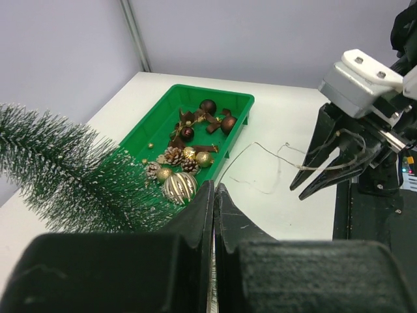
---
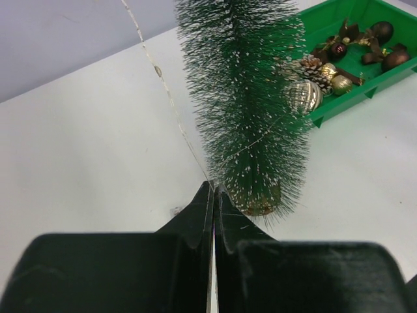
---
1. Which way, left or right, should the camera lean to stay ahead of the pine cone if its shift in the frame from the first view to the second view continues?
right
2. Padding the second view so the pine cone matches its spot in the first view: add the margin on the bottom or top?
top
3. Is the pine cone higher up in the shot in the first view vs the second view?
no
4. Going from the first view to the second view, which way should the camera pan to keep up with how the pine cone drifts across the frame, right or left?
right
